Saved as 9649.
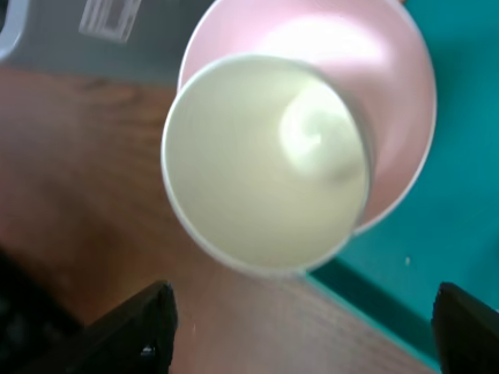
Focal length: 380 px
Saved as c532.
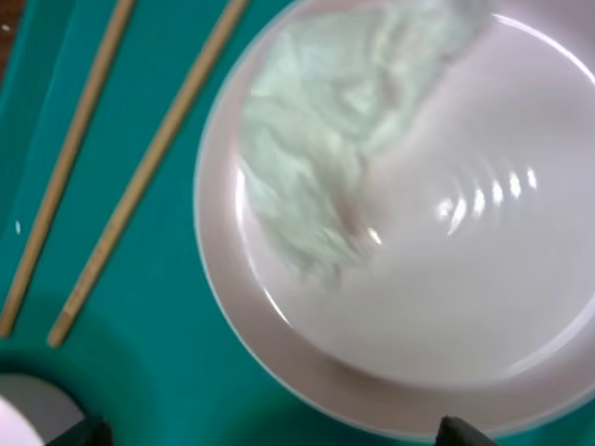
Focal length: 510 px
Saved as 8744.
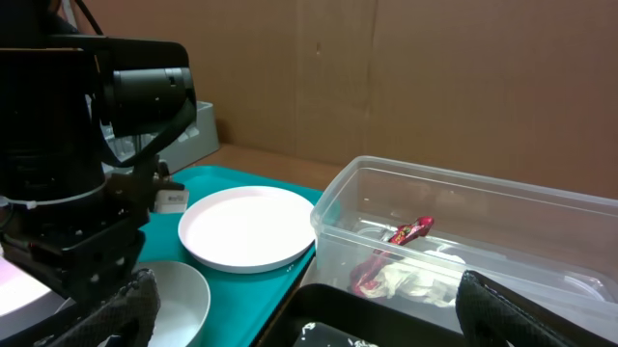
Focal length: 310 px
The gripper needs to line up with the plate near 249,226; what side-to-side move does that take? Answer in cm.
Should be 8.0 centimetres to the left.
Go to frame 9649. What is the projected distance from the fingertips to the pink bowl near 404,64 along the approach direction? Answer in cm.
The pink bowl near 404,64: 7.6 centimetres.
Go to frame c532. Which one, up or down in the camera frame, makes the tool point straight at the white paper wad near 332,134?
Head up to aim at the white paper wad near 332,134.
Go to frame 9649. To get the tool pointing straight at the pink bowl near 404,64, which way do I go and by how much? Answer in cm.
You'd go 3.9 centimetres to the right and 4.7 centimetres up.
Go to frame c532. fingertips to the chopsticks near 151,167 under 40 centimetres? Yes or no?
Yes.
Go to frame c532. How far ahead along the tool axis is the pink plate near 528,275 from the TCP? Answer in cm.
Roughly 10.7 centimetres ahead of the tips.
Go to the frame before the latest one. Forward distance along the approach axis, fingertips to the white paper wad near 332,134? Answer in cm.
14.5 centimetres along the approach axis.
